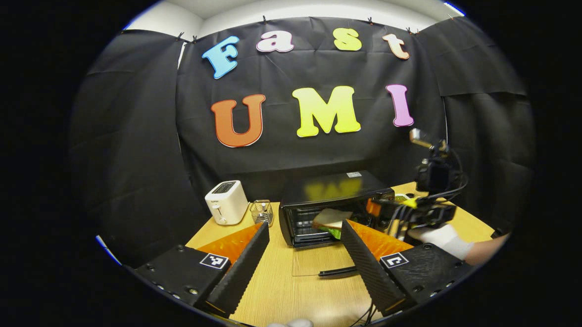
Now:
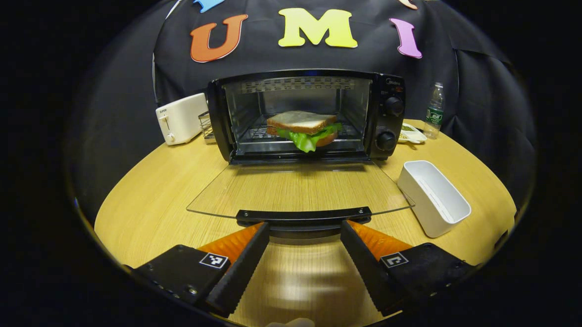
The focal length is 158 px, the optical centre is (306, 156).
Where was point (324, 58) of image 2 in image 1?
[335, 145]
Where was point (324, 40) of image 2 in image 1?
[334, 127]
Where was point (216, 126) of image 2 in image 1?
[282, 227]
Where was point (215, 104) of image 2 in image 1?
[284, 217]
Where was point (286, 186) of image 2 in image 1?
[330, 256]
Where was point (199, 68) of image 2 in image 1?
[227, 152]
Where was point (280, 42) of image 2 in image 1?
[298, 133]
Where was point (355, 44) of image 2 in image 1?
[359, 127]
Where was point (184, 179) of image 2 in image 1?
hidden
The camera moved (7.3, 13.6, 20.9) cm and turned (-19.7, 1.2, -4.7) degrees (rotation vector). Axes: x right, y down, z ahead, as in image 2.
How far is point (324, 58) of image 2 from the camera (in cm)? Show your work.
Same point in image 1: (335, 145)
Lens distortion: too large to triangulate
Depth ≈ 52.1 cm
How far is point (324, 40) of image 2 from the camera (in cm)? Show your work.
Same point in image 1: (334, 127)
Lens distortion: too large to triangulate
Depth ≈ 48.3 cm
